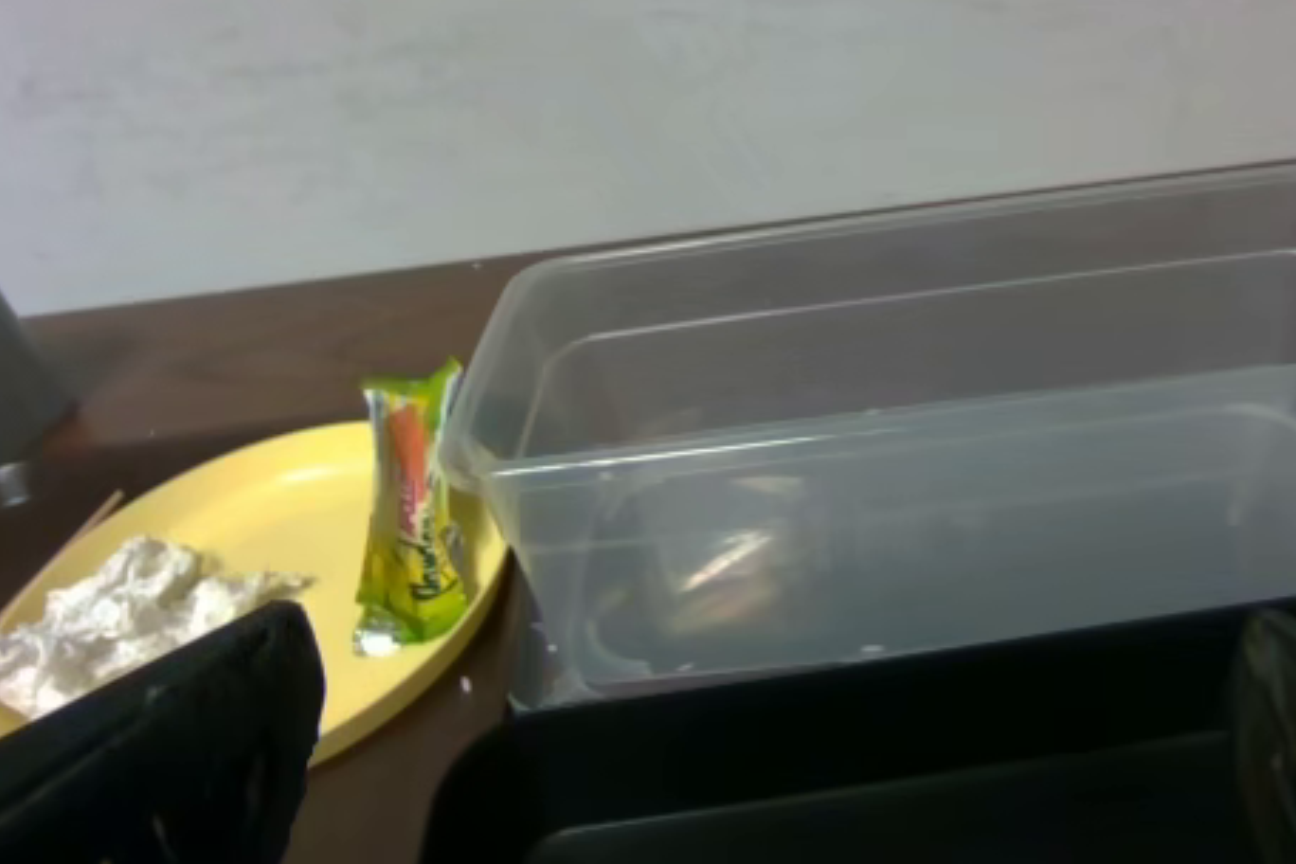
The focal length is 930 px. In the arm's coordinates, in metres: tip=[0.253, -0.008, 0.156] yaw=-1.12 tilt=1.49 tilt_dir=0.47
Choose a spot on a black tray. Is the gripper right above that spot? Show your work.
Black tray: at (999, 754)
Spot straight below the gripper: below the image
Gap right in the image ≈ 0.042 m
Gap up in the image ≈ 0.107 m
Image right, in the arm's axes = (cos(yaw), sin(yaw)) = (cos(-1.12), sin(-1.12)) = (0.436, -0.900)
Image up, in the arm's axes = (-sin(yaw), cos(yaw)) = (0.900, 0.436)
Move = gap right × image right + gap up × image up = 0.042 × (0.436, -0.900) + 0.107 × (0.900, 0.436) = (0.115, 0.009) m
Target = tip + move = (0.253, -0.008) + (0.115, 0.009) = (0.368, 0.001) m
Length of the move = √(0.115² + 0.009²) = 0.115 m
Lined up (within 0.02 m)? 0.115 ≥ 0.02, so no
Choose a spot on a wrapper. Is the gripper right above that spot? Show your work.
Wrapper: at (407, 521)
Spot straight below the gripper: below the image
Gap right in the image ≈ -0.159 m
Gap up in the image ≈ 0.207 m
Image right, in the arm's axes = (cos(yaw), sin(yaw)) = (cos(-1.12), sin(-1.12)) = (0.436, -0.900)
Image up, in the arm's axes = (-sin(yaw), cos(yaw)) = (0.900, 0.436)
Move = gap right × image right + gap up × image up = -0.159 × (0.436, -0.900) + 0.207 × (0.900, 0.436) = (0.117, 0.233) m
Target = tip + move = (0.253, -0.008) + (0.117, 0.233) = (0.370, 0.225) m
Length of the move = √(0.117² + 0.233²) = 0.261 m
Lined up (within 0.02 m)? 0.261 ≥ 0.02, so no
